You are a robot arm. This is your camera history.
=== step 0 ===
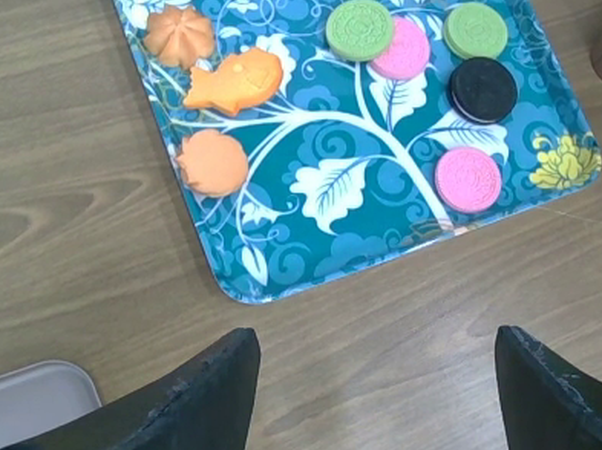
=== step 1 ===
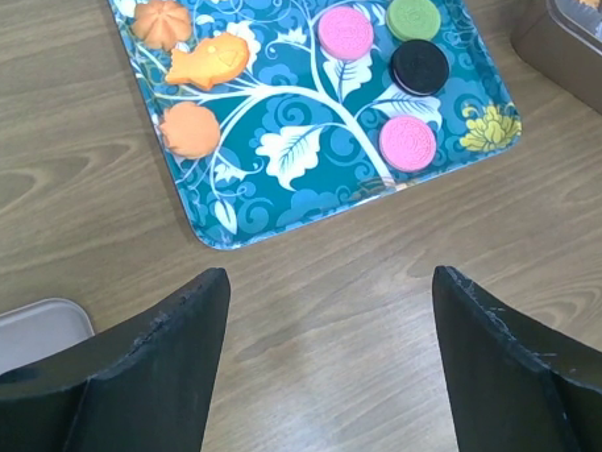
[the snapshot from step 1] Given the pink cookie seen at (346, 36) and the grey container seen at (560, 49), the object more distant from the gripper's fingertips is the grey container.
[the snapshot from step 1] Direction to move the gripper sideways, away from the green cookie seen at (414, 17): left.
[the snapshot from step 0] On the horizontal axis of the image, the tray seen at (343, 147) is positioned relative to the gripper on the left.
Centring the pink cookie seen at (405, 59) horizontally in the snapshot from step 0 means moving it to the left.
